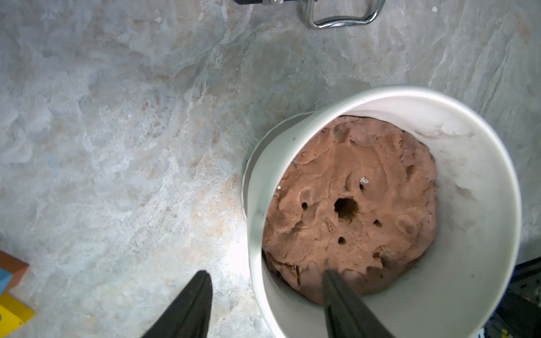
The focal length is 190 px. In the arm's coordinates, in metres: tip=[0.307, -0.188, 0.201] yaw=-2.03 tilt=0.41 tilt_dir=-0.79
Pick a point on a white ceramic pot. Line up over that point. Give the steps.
White ceramic pot: at (442, 300)
Where the gripper would land: (264, 260)
Error right in the image ≈ 0.158 m
Error up in the image ≈ -0.062 m
Image right, in the arm's axes = (cos(yaw), sin(yaw)) = (cos(-2.03), sin(-2.03)) = (-0.443, -0.896)
Image up, in the arm's axes = (-sin(yaw), cos(yaw)) = (0.896, -0.443)
Move = error right × image right + error up × image up = 0.158 × (-0.443, -0.896) + (-0.062) × (0.896, -0.443) = (-0.126, -0.114) m
New position = tip + move = (0.307, -0.188) + (-0.126, -0.114) = (0.181, -0.302) m
Distance to move = √((-0.126)² + (-0.114)²) = 0.170 m
Already lined up (within 0.02 m)? 0.170 ≥ 0.02, so no
